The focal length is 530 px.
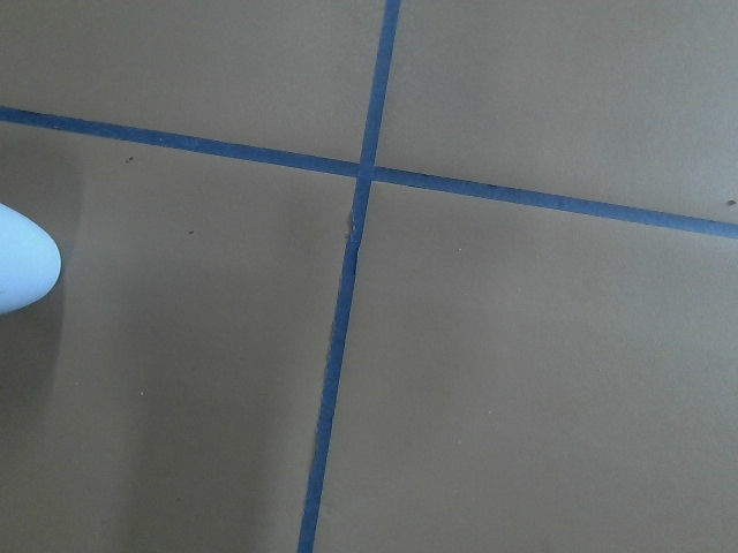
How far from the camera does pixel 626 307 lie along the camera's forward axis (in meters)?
0.373

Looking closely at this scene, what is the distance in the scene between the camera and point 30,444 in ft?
1.146

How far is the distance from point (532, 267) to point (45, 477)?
35.5cm

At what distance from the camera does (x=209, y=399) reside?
0.356m

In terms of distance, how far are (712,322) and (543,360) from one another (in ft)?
0.407

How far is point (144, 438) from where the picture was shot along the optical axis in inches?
13.90

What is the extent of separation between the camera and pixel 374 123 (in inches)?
14.62

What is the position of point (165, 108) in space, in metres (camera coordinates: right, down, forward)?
(-0.141, -0.114, 0.366)

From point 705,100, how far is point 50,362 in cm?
49.1

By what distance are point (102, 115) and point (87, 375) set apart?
176mm

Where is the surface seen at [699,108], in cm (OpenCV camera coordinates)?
(23.7, -12.0, 38.3)

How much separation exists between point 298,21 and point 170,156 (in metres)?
0.130

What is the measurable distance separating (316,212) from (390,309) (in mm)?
84

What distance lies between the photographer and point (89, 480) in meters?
0.350

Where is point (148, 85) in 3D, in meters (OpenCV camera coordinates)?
(-0.153, -0.130, 0.366)

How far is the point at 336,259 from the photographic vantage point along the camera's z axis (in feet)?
1.198

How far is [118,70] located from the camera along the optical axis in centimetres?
36.6

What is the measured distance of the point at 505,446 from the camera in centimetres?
36.4
